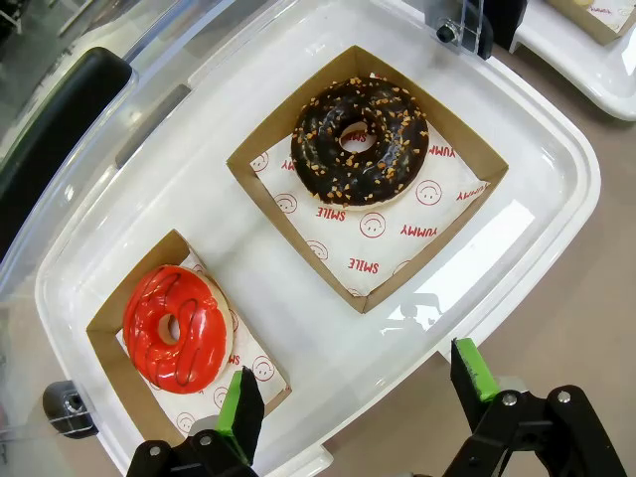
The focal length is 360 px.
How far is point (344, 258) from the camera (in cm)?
24.4
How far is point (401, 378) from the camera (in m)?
0.203
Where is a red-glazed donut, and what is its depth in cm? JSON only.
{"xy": [182, 367], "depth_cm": 22.9}
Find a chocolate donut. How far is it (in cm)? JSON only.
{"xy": [343, 178], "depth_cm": 22.1}
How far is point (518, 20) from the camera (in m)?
0.179
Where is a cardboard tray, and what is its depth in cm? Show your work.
Location: (356, 62)
Opposite edges: (292, 245), (436, 100)
Apparent size = sqrt((436 - 292)^2 + (245 - 100)^2) = 204 px
Real size: about 14.0 cm
Distance = focal length * real size / apparent size = 360 * 14.0 / 204 = 24.7 cm
